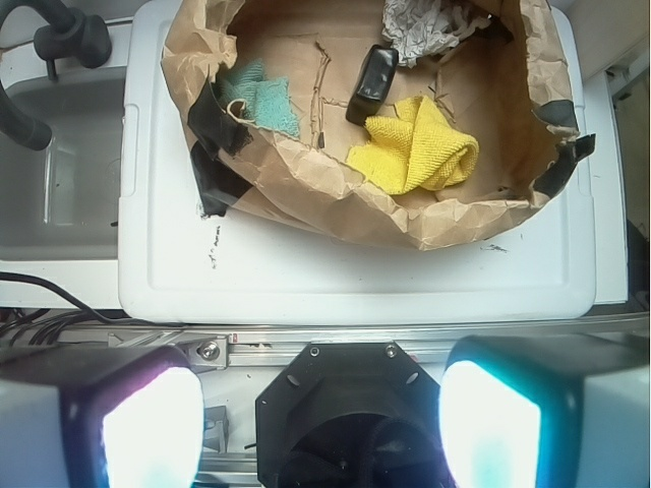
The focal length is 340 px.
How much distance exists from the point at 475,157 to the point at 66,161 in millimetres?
377

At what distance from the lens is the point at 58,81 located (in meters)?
0.32

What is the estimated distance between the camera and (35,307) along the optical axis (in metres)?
0.30

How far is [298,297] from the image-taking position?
0.28 m

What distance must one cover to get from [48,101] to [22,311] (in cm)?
21.6

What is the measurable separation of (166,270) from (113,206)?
97 mm

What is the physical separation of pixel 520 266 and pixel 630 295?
11.3 cm

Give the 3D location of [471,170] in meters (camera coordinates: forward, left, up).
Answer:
(0.263, -0.129, 0.063)

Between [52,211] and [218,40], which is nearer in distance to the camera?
[218,40]

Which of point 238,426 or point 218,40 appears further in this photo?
point 238,426

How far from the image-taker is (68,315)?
0.981 ft

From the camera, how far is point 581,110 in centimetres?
27.1

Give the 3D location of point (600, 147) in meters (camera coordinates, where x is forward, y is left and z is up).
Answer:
(0.276, -0.260, 0.090)

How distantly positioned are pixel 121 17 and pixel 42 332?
31.7 cm

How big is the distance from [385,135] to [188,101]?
0.15m

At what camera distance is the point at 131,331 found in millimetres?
291

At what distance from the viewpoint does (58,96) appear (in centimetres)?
32.3

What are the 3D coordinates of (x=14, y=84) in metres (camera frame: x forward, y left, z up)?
(0.326, 0.320, 0.178)

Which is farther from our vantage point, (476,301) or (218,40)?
(476,301)

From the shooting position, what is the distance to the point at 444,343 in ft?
0.91

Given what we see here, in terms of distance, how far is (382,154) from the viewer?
269mm
